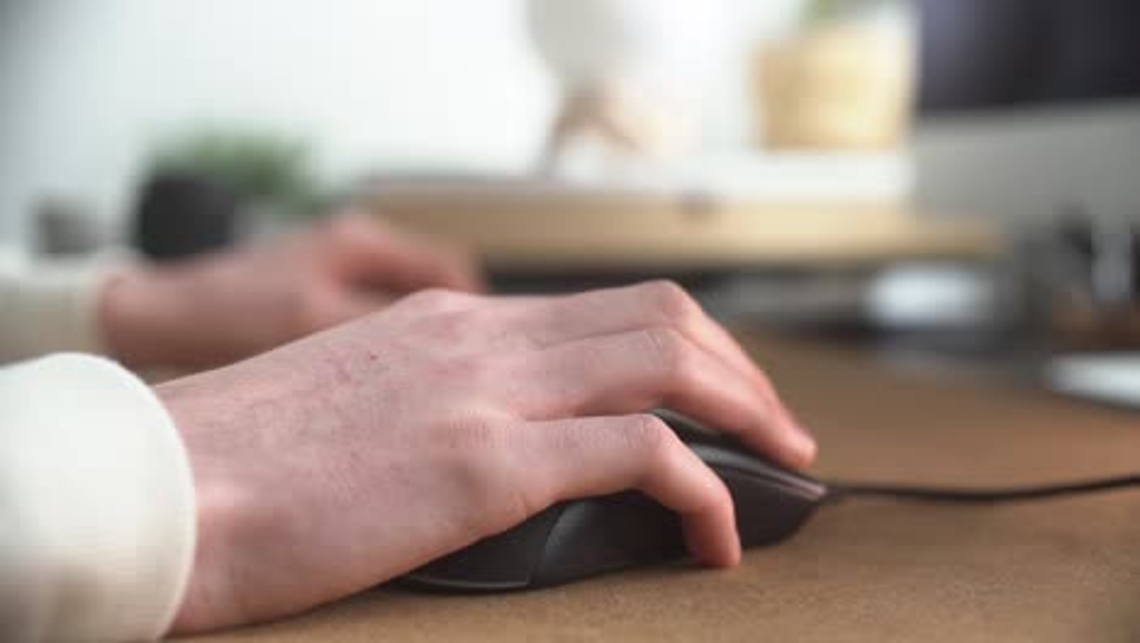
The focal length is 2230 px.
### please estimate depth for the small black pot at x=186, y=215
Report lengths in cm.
129.8 centimeters

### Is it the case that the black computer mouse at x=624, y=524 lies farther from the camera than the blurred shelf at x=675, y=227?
nope

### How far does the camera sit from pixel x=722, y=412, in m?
0.665 meters

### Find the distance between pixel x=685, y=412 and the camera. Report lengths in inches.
26.2 inches

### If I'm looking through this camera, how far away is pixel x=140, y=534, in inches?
23.6 inches

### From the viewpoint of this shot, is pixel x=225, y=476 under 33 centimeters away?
nope

